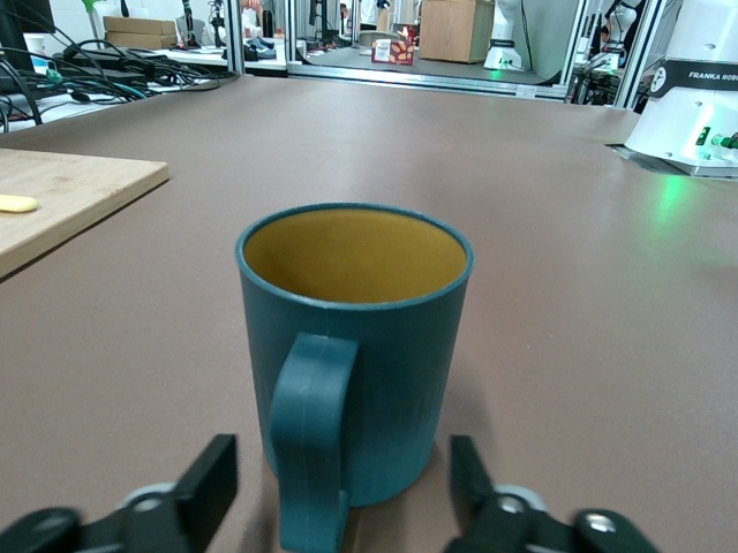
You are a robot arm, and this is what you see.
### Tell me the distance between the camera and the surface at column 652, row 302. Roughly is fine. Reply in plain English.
The distance between the lens and the surface at column 652, row 302 is 322 mm.

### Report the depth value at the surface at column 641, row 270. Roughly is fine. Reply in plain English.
The scene depth at the surface at column 641, row 270 is 369 mm.

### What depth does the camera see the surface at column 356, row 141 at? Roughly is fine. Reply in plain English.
The range from the camera to the surface at column 356, row 141 is 713 mm.

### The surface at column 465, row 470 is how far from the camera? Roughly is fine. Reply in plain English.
The surface at column 465, row 470 lies at roughly 128 mm from the camera.

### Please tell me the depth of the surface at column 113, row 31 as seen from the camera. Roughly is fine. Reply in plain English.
Along the camera's viewing axis, the surface at column 113, row 31 is 2205 mm out.

